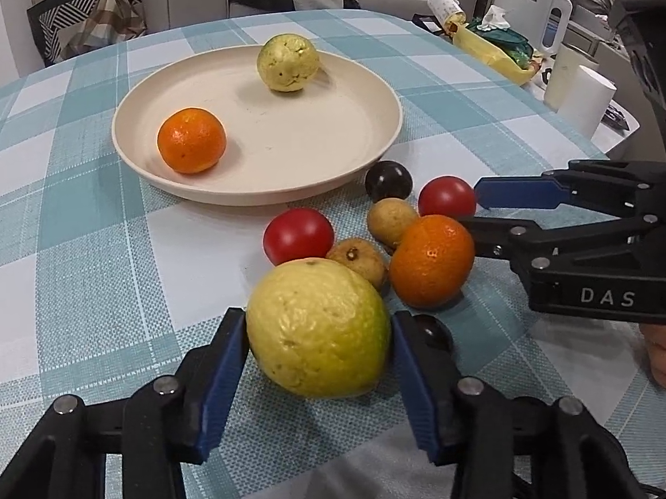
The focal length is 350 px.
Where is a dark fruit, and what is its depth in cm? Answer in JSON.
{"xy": [386, 180], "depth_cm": 21.2}
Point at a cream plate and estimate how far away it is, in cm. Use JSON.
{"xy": [300, 144], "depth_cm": 25.6}
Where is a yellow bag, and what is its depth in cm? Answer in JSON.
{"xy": [466, 40], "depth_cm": 64.4}
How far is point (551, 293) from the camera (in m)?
0.108
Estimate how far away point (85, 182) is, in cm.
22.2
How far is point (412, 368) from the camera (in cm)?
8.8
